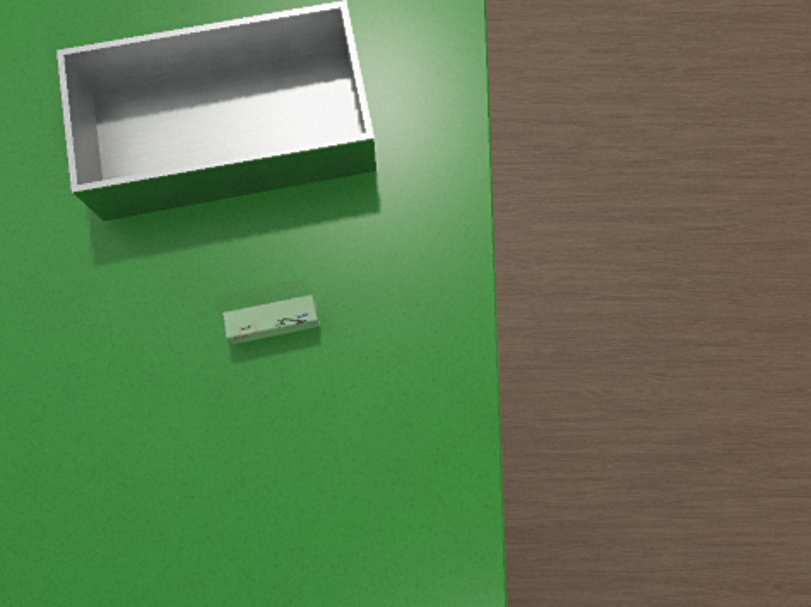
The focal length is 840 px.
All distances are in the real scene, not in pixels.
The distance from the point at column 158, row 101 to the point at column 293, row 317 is 20.8 centimeters.
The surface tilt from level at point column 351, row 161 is 90°.
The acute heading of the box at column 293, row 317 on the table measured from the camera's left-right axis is 12°.
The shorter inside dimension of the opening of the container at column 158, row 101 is 10.0 centimeters.
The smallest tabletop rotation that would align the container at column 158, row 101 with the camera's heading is 79°.
